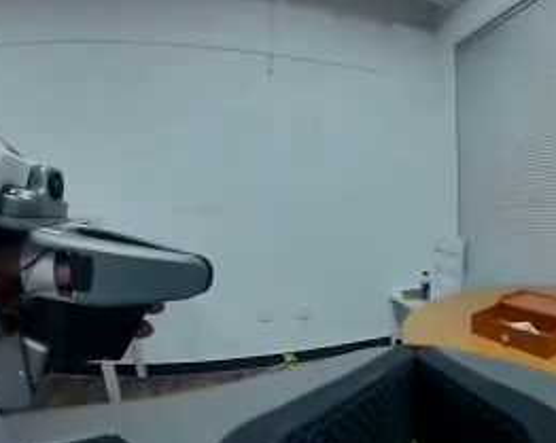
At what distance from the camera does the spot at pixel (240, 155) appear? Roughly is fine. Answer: approx. 2.3 m
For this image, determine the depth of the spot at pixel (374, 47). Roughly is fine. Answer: approx. 2.3 m
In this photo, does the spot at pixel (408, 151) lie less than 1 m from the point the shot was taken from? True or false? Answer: false
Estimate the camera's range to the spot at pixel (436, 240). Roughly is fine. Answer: approx. 2.4 m
